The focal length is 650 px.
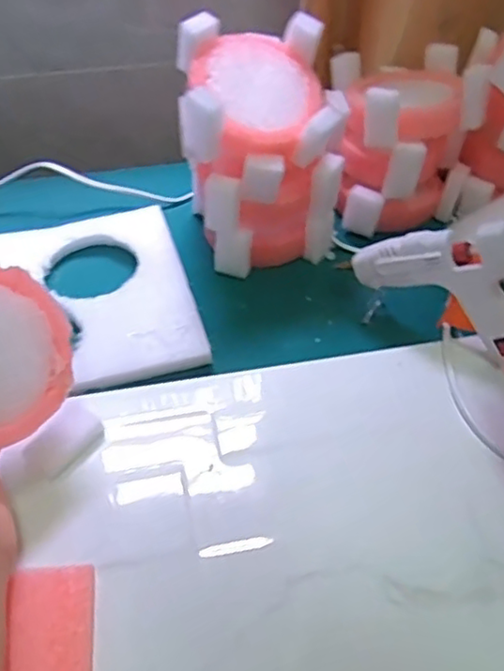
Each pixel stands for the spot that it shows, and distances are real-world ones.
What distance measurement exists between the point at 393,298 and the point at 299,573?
24.3 cm

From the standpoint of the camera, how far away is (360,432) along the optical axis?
1.414 ft

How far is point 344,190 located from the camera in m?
0.579

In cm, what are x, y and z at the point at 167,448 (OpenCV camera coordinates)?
(-5.5, 7.3, 42.1)

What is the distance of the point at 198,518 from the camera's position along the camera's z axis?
1.281ft

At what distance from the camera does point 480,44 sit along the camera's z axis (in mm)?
548

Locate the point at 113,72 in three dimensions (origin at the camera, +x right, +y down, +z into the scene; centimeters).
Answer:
(-15.2, -28.8, 71.7)

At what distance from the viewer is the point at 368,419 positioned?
436 mm

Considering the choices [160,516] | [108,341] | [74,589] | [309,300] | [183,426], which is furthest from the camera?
[309,300]

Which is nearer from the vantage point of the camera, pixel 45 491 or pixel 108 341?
pixel 45 491

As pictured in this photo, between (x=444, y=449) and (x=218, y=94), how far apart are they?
11.62 inches

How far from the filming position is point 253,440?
0.428 m

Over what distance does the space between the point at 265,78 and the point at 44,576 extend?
14.61 inches

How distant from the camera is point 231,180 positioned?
0.488 m

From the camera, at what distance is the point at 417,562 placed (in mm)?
378

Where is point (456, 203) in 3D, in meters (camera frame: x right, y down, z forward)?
(0.184, -0.119, 0.589)

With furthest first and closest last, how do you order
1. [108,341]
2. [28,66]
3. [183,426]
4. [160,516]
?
[28,66] → [108,341] → [183,426] → [160,516]

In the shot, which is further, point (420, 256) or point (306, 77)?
point (306, 77)

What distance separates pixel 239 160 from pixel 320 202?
0.083 meters

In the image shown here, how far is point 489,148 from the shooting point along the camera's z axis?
0.565 meters

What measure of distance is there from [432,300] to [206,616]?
297 millimetres

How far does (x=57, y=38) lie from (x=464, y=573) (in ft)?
2.045

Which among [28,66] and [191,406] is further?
[28,66]
